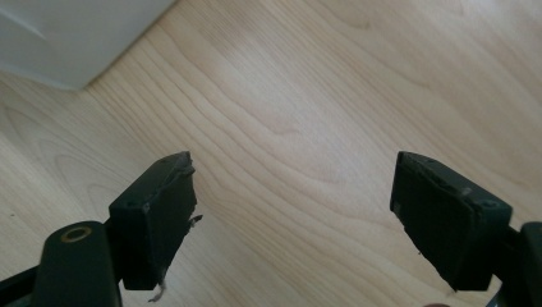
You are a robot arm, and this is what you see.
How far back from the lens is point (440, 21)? 21.2 cm.
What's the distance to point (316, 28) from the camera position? 20.4 cm.
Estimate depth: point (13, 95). 18.5 cm.
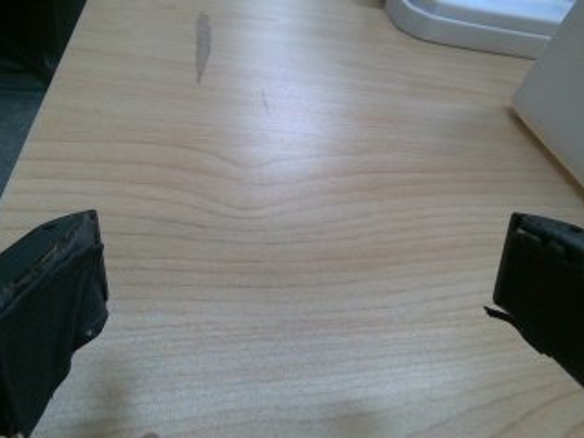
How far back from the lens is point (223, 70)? 21.5 cm.
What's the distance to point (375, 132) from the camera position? 20.8 cm.
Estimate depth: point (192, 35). 23.3 cm.
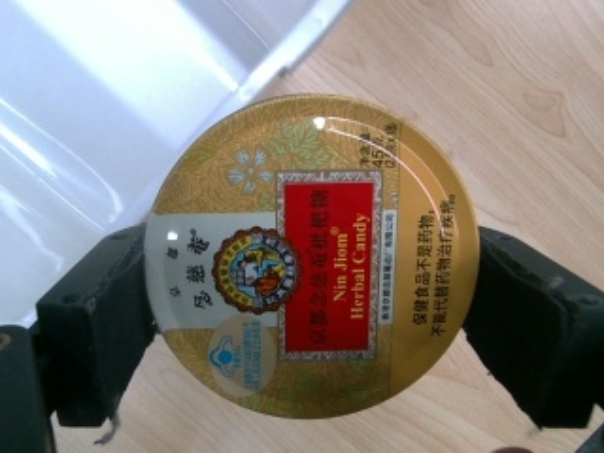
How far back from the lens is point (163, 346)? 24.7 cm.
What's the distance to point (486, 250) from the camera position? 8.4 cm.
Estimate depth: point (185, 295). 7.1 cm.
